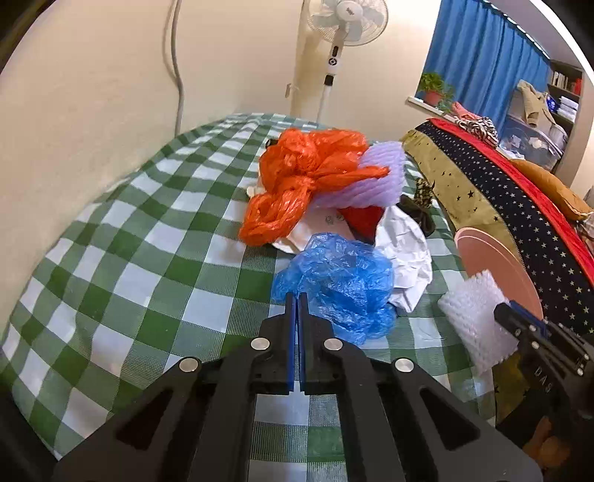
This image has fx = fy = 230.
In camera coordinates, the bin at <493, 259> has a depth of 0.336 metres.
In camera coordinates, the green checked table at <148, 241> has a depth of 0.171 metres.
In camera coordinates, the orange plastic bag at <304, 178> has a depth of 0.192 metres.
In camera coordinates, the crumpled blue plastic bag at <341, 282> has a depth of 0.132 metres.
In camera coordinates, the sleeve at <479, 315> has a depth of 0.145 metres.
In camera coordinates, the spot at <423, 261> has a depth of 0.190 metres.
